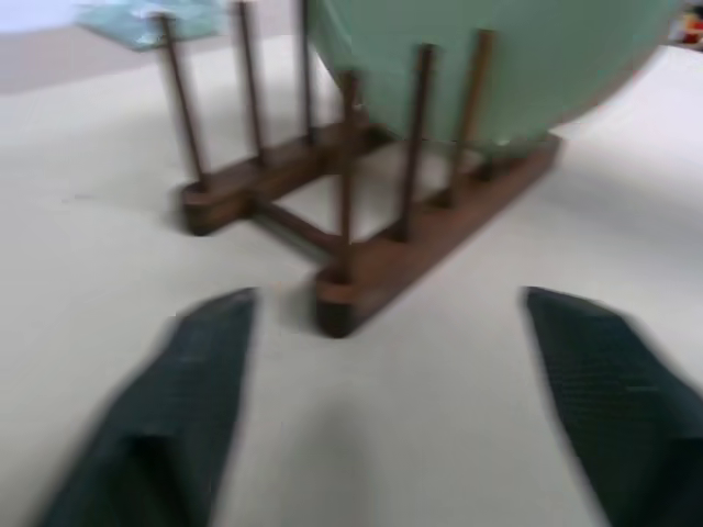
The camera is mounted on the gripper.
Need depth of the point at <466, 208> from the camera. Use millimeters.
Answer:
212 millimeters.
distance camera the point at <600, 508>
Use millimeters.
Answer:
72 millimeters.
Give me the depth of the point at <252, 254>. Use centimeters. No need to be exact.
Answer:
21 centimeters.
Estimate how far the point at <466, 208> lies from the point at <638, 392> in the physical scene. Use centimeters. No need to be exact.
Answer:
16 centimeters.
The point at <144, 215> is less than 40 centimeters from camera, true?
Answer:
Yep.
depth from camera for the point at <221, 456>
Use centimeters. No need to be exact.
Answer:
8 centimeters.
